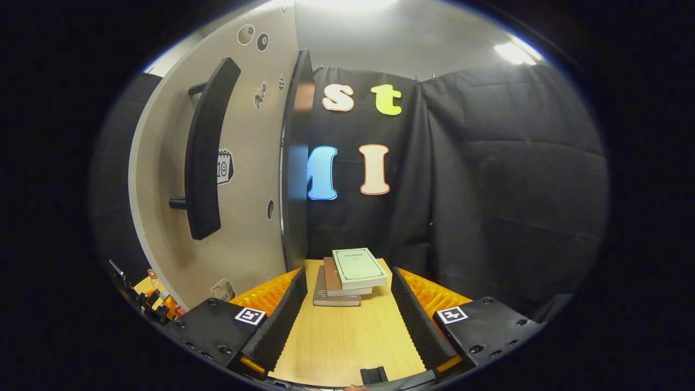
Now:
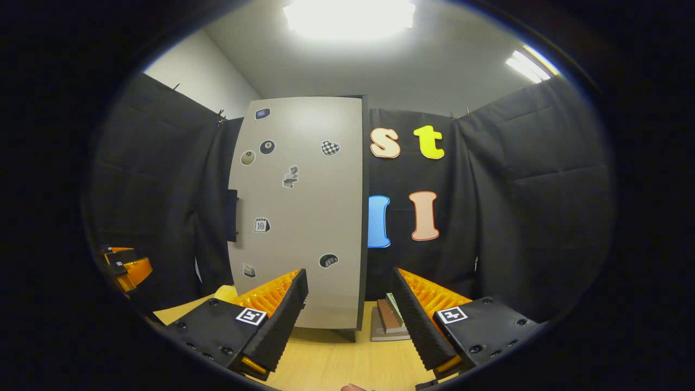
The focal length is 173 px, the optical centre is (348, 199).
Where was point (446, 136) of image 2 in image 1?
[406, 95]
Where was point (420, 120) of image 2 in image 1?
[380, 80]
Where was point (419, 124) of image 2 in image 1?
[378, 83]
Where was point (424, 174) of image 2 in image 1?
[378, 128]
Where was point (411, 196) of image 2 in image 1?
[361, 149]
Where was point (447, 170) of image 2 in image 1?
[403, 127]
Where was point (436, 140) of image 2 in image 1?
[395, 98]
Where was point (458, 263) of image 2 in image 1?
[411, 223]
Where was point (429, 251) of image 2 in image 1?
[379, 206]
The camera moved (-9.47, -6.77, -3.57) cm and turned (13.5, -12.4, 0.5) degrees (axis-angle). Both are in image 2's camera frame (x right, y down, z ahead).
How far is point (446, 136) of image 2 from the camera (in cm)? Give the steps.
Match in image 1: (406, 95)
Lens distortion: too large to triangulate
Depth ≈ 95.7 cm
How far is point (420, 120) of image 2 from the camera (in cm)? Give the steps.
Match in image 1: (380, 80)
Lens distortion: too large to triangulate
Depth ≈ 99.4 cm
